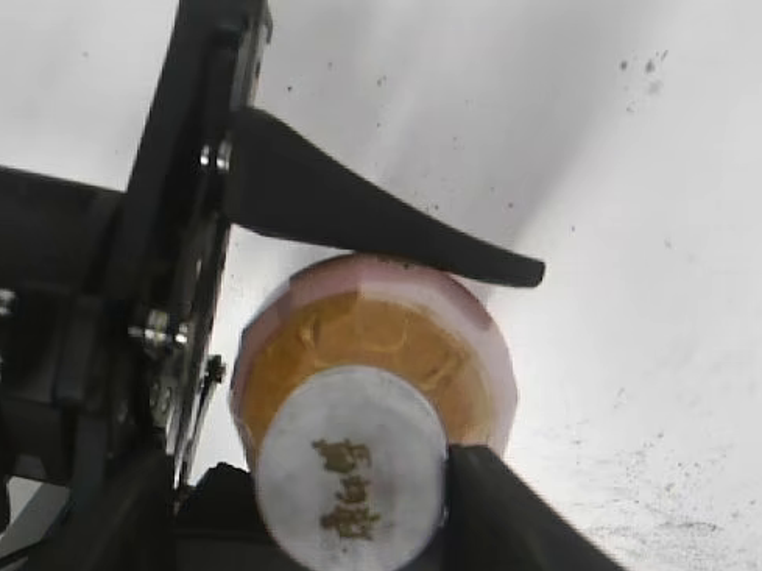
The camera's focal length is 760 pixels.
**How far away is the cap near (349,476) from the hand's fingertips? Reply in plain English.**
Approximately 1.3 cm.

